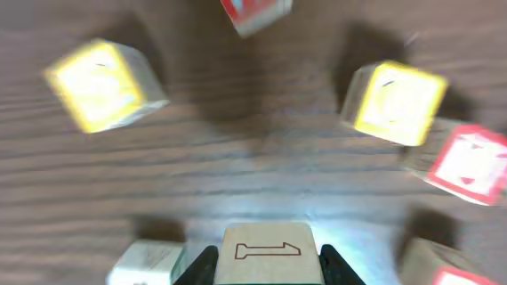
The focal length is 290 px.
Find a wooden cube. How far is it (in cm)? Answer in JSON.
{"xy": [268, 279], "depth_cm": 7.3}
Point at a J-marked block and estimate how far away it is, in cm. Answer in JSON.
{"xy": [102, 79], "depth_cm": 12.2}
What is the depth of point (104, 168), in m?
0.164
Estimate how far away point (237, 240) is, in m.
0.090
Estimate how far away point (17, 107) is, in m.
0.157
